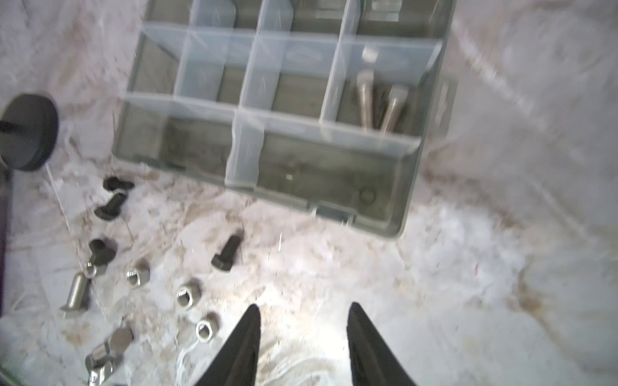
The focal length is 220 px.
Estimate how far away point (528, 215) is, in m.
0.176
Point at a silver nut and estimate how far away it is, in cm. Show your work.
Position in the image: (187, 294)
Edge pixels: (177, 303), (197, 287)
Apparent size = √((197 − 177)² + (303 − 287)²) = 26 px
Real size ≈ 2.7 cm
Distance = focal length × real size / apparent size = 220 × 2.7 / 26 = 22.8 cm
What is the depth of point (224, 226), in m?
0.246
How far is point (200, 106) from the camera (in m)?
0.201
